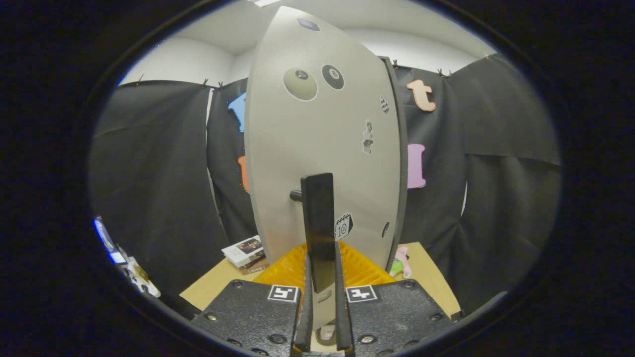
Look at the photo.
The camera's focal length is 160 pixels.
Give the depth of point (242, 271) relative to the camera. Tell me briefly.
Looks like 61.0 cm.

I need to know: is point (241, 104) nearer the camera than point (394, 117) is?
nope

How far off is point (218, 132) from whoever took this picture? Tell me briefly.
Around 95.7 cm.

